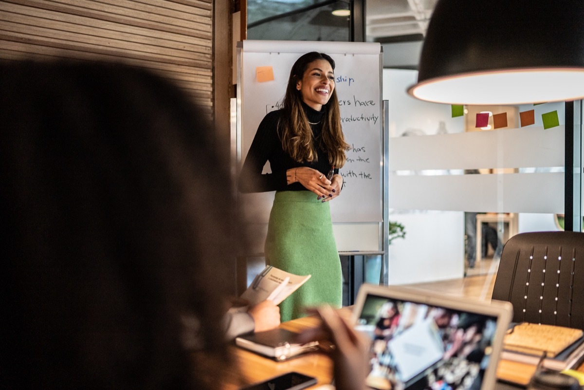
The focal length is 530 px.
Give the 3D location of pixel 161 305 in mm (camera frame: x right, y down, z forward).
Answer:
(-108, 91, 438)

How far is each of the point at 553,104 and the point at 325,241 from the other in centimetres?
184

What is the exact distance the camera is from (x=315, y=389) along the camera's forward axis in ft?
3.59

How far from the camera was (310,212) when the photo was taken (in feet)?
8.97

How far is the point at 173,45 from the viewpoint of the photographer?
10.9 ft

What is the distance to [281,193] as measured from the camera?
274cm

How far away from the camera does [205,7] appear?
3.48m

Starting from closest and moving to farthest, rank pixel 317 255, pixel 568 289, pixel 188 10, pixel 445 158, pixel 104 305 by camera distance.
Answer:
pixel 104 305 → pixel 568 289 → pixel 317 255 → pixel 188 10 → pixel 445 158

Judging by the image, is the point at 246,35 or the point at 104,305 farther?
the point at 246,35

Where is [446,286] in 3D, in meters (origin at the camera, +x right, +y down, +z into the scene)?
(1.51, 0.90, 5.19)

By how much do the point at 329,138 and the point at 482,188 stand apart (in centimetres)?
149

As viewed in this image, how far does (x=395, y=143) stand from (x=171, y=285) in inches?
165

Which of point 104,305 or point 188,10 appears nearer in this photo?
point 104,305

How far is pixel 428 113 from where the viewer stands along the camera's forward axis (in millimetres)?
4738

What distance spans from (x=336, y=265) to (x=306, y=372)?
5.19ft

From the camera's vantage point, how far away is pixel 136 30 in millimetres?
3131

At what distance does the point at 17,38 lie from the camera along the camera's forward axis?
2.72 m

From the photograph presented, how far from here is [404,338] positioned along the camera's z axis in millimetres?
988

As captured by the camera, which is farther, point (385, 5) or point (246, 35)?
point (385, 5)

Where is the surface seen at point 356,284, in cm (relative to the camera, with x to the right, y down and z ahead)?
(49, 68, 406)

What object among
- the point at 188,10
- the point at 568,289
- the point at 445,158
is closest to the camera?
the point at 568,289

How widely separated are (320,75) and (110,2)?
50.0 inches

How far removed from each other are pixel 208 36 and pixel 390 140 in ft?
6.11
